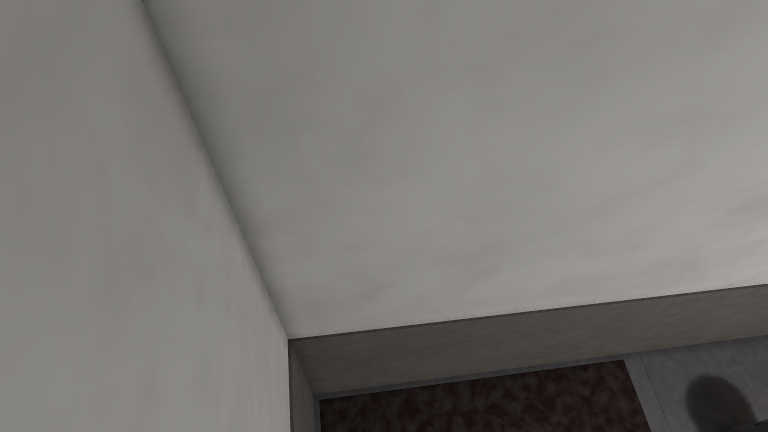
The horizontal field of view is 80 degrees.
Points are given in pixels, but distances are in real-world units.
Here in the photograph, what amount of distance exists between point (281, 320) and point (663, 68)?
2.635 feet

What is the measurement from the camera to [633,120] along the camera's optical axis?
531 mm

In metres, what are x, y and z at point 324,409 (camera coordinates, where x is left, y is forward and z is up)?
(0.221, 1.700, -0.719)

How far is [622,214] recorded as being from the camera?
0.746m

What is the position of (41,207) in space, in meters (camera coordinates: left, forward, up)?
(0.144, 0.193, 0.004)

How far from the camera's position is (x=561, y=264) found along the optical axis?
90.8 cm

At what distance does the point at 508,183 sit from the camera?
61.4cm

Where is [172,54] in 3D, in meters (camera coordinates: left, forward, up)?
(0.171, 0.370, 0.131)

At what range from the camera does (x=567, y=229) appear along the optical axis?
0.768 m

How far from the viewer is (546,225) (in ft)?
2.438

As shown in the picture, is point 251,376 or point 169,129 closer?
point 169,129

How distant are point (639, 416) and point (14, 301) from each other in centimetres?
207.8

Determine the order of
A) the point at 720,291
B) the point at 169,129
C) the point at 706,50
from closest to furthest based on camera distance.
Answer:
the point at 169,129 < the point at 706,50 < the point at 720,291

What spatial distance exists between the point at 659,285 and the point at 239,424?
104.1 cm

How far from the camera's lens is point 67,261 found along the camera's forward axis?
20.8cm

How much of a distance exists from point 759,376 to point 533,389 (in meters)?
0.957

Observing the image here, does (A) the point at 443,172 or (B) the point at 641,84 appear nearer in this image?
(B) the point at 641,84

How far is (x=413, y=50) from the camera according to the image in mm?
400

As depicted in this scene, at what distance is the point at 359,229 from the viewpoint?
26.33 inches

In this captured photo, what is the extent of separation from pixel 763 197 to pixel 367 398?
1.391 meters

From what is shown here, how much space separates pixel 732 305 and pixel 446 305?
3.237 ft

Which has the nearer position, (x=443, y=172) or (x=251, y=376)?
(x=443, y=172)

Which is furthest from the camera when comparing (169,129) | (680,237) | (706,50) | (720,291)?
(720,291)
